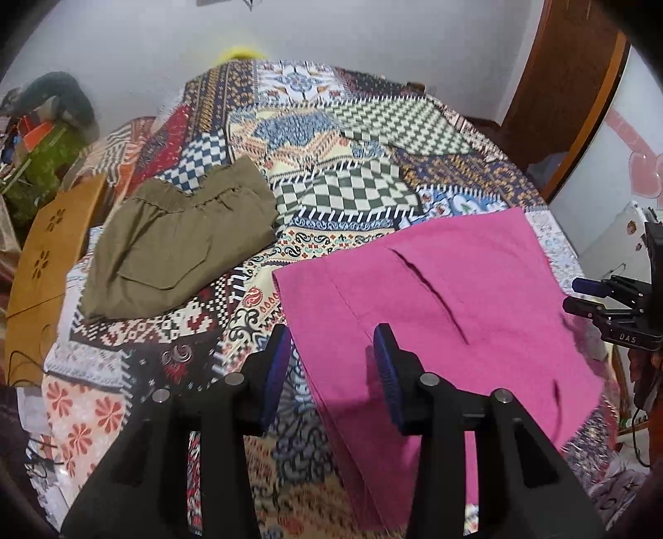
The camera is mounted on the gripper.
Give the pixel coordinates of a folded olive garment. If it isn't there, say 'not visible'.
(174,245)
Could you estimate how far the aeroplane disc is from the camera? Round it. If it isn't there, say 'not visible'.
not visible
Quick one: depth of the pink pants at pixel (435,299)? Round it. If it isn't there, say 'not visible'.
In camera coordinates, the pink pants at pixel (435,299) have a depth of 17 centimetres.
So how far away from us is point (406,172) in this picture? Round it.
In this image, the depth of point (406,172) is roughly 32 centimetres.
